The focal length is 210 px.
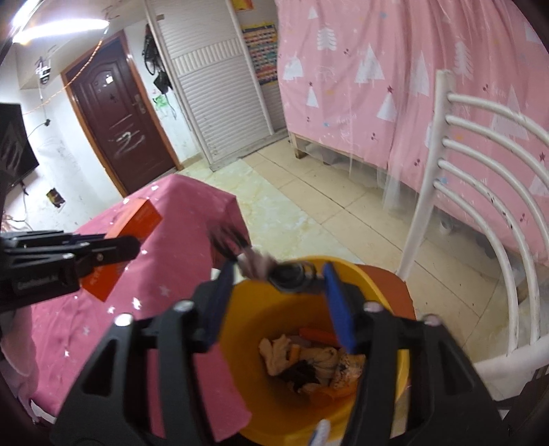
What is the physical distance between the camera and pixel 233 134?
1.936 m

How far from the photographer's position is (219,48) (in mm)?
1399

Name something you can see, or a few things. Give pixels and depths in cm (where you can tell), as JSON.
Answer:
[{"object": "white shutter cabinet", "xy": [213, 85], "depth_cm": 158.1}, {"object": "tiled floor", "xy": [326, 191], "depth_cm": 135.3}, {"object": "yellow bin", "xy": [247, 360], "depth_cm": 28.0}, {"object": "white chair", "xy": [480, 205]}, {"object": "brown door", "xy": [116, 113], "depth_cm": 167.8}, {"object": "pink curtain", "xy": [411, 85], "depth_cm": 64.3}]

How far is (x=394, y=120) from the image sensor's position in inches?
31.33

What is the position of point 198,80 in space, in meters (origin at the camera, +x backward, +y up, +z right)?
(-1.489, 1.199, -0.710)

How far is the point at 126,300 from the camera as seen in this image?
14.4 centimetres

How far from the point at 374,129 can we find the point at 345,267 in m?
0.928

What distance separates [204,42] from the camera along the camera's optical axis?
130.3 centimetres

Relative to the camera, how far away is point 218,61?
4.833ft

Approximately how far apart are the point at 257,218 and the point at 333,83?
0.957 metres

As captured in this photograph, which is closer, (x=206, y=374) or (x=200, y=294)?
(x=200, y=294)

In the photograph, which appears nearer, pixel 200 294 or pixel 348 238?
pixel 200 294

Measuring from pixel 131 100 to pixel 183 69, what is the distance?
0.921m

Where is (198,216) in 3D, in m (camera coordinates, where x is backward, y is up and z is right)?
(-0.298, 0.000, -0.118)

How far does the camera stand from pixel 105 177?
1.898 meters

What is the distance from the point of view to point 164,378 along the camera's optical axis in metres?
0.040

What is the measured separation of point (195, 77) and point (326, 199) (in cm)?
152.9

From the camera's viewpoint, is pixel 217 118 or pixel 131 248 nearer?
pixel 131 248
